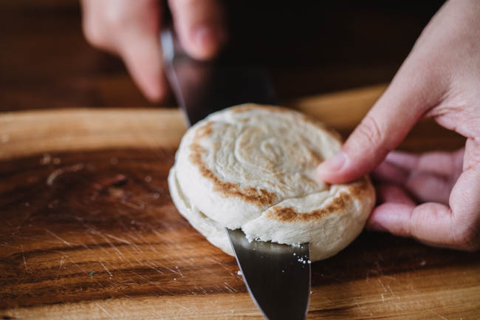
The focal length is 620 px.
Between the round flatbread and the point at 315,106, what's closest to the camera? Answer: Closer: the round flatbread
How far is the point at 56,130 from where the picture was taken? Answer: Roughly 38 cm.
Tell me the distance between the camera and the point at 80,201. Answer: That's 34 cm.
